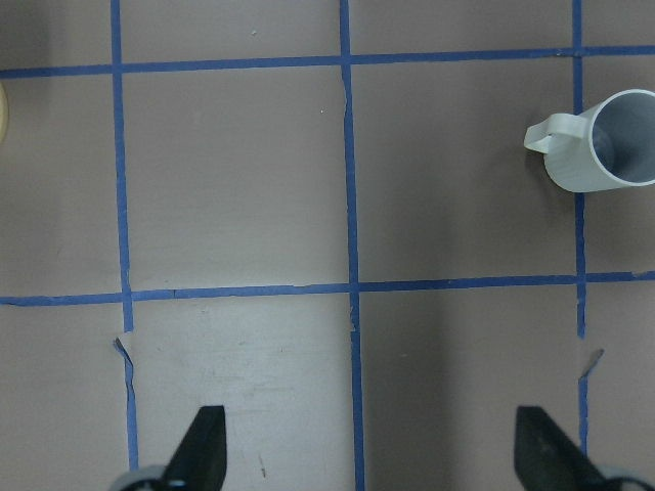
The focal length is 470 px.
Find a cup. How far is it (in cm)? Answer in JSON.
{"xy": [606, 135], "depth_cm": 48.3}
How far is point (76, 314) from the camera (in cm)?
50.3
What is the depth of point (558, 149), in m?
0.452
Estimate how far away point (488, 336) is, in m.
0.504
